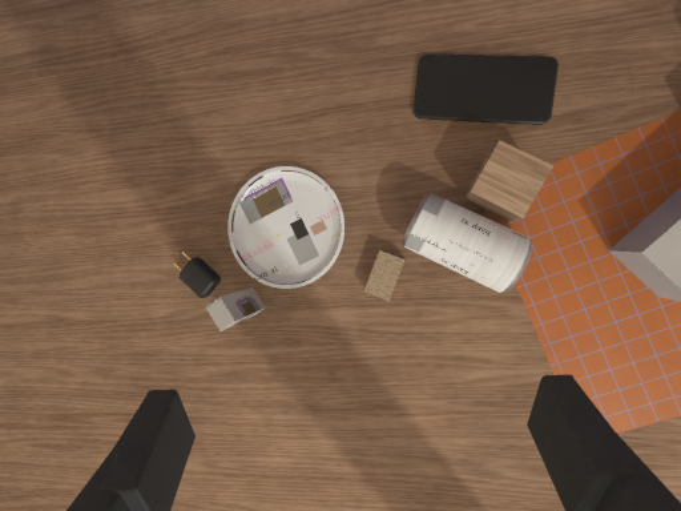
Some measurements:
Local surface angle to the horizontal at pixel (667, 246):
0°
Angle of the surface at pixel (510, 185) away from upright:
90°
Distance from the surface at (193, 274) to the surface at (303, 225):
155 millimeters
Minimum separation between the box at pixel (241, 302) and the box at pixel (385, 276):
133 millimeters
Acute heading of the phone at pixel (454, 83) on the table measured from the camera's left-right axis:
6°
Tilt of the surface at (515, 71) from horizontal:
0°
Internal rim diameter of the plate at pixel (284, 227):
143 millimeters
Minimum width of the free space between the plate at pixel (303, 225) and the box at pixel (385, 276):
44 millimeters
